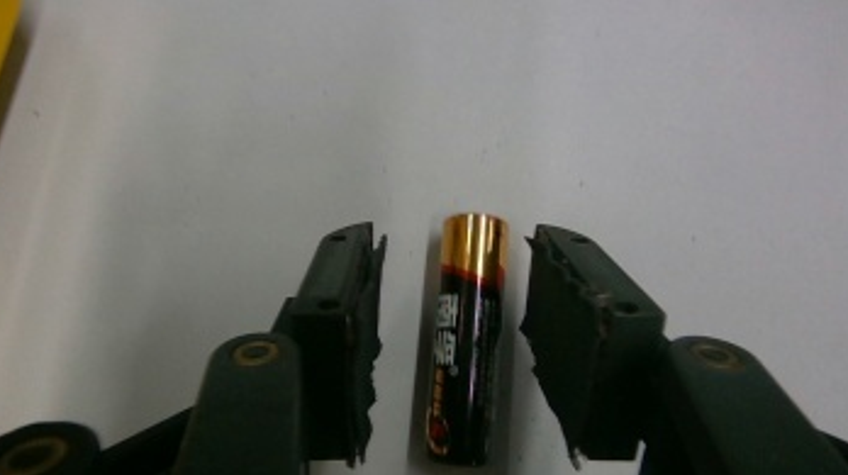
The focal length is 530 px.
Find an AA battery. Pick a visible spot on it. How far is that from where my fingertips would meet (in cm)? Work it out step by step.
Where the fingertips would meet: at (449, 286), depth ~ 11.4 cm
AA battery: at (466, 334), depth ~ 10.4 cm
Forward = object depth - fingertip depth = 10.4 - 11.4 = -1.0 cm
Right of the fingertips ~ 0.3 cm
Down from the fingertips ~ 0.9 cm
Distance = sqrt(forward**2 + right**2 + down**2) = sqrt((-1.0)**2 + 0.3**2 + 0.9**2) = 1.4 cm
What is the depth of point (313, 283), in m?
0.080
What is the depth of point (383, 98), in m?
0.132
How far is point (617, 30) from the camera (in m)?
0.135
